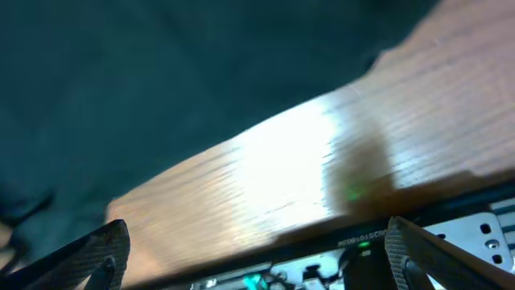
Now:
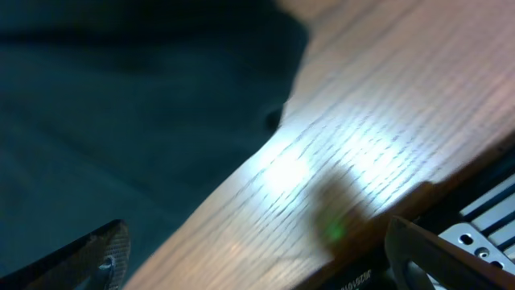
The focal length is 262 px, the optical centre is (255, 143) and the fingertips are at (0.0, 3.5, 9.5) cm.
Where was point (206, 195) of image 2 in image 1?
[264, 118]
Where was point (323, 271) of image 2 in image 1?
[334, 222]
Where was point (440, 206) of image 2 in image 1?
[471, 196]
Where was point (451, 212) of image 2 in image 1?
[481, 203]
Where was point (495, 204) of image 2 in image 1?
out of view
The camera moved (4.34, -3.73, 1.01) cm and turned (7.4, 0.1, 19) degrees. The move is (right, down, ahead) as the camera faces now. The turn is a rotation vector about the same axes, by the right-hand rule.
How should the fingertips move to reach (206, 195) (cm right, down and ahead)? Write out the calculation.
In image 1: (264, 118)
Lens distortion: small
Corrected for the turn = (264, 118) rotated by (-7.4, -0.1, -19) degrees = (260, 150)
Parallax in x = 260 - 206 = 54 px
Pixels from centre = 260 - 255 = 5 px
Depth = (focal length * move right - pixels from centre * move ahead) / parallax = (262 * 4.34 - 5 * 1.01) / 54 = (1137.08 - 5.05) / 54 = 1132.03 / 54 = 21.0 cm
Right of the camera = (x - centre x) * depth / focal length = (206 - 255) * 21.0 / 262 = -3.9 cm
Down from the camera = (y - centre y) * depth / focal length = (195 - 143) * 21.0 / 262 = 4.2 cm
Offset = (right, down, depth) - fingertips = (-3.9, 4.2, 21.0) - (0.0, 3.5, 9.5) = (-3.9, 0.7, 11.5) cm
Is that point where the fingertips would close? no
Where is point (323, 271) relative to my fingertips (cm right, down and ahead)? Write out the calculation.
In image 1: (334, 222)
Lens distortion: small
Corrected for the turn = (334, 222) rotated by (-7.4, -0.1, -19) degrees = (365, 228)
Parallax in y = 228 - 271 = -43 px
Pixels from centre = 228 - 143 = 85 px
Depth = (focal length * move down - pixels from centre * move ahead) / parallax = (262 * (-3.73) - 85 * 1.01) / (-43) = (-977.26 - 85.85) / (-43) = -1063.11 / (-43) = 24.7 cm
Right of the camera ≈ 6.5 cm
Down from the camera ≈ 12.2 cm
Offset = (right, down, depth) - fingertips = (6.5, 12.2, 24.7) - (0.0, 3.5, 9.5) = (6.5, 8.7, 15.2) cm
Is that point where the fingertips would close? no
